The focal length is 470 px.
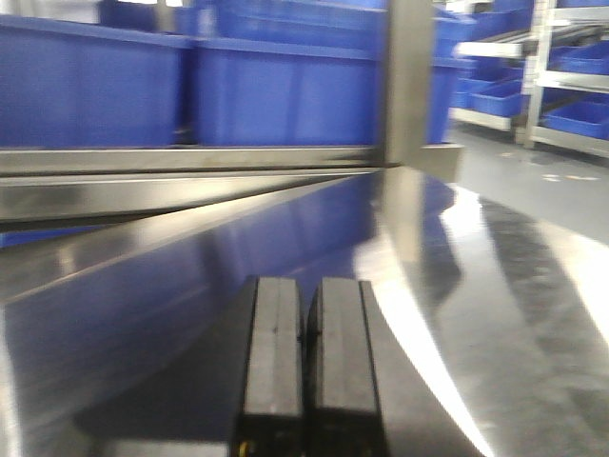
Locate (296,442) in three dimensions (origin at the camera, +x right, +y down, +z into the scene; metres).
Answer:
(0.000, 0.035, 0.071)

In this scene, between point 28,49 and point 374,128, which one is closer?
point 28,49

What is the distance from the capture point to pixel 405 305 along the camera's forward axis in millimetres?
366

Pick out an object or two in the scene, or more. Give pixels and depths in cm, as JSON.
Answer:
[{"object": "shiny steel table", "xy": [495, 286], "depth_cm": 39.1}]

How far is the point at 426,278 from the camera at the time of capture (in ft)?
1.333

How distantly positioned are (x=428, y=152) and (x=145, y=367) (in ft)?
1.963

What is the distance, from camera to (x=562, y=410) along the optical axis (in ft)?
0.860

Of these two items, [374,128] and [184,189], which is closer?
[184,189]

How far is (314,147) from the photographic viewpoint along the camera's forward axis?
0.714 metres

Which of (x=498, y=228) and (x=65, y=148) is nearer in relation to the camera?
(x=498, y=228)

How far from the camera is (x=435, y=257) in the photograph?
1.456 feet

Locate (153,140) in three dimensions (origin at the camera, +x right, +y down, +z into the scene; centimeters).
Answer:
(-19.5, -9.3, 65.6)

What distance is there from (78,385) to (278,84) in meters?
0.499

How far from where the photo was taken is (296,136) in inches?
28.06

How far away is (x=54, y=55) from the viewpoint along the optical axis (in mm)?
572

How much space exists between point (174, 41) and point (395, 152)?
0.359m

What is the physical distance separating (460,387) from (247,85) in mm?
503

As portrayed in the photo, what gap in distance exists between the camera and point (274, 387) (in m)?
0.075
